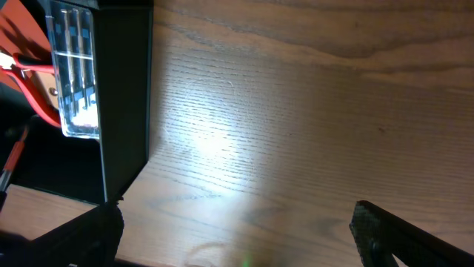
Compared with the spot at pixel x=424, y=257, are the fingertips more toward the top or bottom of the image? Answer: The fingertips are nearer the top of the image than the spot at pixel x=424, y=257.
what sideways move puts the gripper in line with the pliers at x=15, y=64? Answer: Close to 207 millimeters to the left.
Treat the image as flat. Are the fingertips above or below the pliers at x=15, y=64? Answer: The fingertips appear below the pliers at x=15, y=64 in the image.
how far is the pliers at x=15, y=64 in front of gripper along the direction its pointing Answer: That'd be 158 millimeters.
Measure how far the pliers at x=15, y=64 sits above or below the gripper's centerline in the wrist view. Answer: About 36 millimeters up.
